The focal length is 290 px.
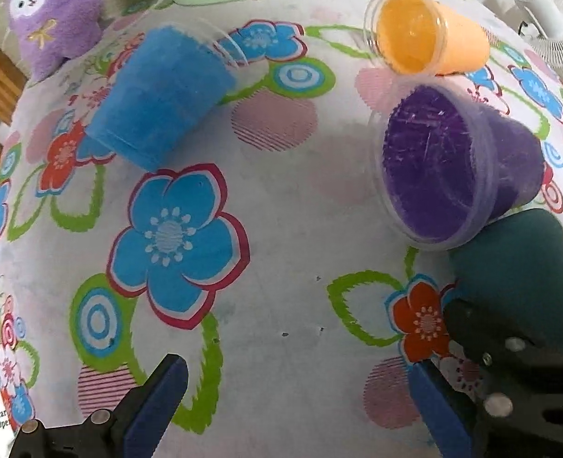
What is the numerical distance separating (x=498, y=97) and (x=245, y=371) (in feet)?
0.924

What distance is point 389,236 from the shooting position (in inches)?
5.48

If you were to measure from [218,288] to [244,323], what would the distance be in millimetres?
22

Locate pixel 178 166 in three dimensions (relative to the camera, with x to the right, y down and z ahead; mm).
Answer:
(-63, -40, 165)

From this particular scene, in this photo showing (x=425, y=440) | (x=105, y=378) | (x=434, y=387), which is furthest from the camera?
(x=105, y=378)

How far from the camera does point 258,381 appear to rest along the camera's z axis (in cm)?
12.0

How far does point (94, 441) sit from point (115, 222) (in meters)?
0.134

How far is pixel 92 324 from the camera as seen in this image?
135 mm

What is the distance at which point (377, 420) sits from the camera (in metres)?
0.108

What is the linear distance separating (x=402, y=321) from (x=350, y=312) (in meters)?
0.027

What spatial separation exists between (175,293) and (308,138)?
0.114m

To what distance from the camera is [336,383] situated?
116mm

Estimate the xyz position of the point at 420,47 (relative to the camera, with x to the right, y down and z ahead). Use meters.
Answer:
(0.093, -0.134, 0.155)

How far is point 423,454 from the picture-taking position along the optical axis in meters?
0.097

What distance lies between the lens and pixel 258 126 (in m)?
0.169

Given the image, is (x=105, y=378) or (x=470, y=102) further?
(x=105, y=378)

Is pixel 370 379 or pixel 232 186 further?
pixel 232 186

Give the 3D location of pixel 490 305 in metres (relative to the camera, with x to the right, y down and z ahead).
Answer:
(0.090, 0.029, 0.095)

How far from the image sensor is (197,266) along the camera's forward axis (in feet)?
0.465

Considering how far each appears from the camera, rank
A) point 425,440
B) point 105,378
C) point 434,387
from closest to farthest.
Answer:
point 434,387 < point 425,440 < point 105,378

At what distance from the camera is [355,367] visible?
118mm

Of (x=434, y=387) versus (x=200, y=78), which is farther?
(x=200, y=78)

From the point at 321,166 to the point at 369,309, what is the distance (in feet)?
0.264
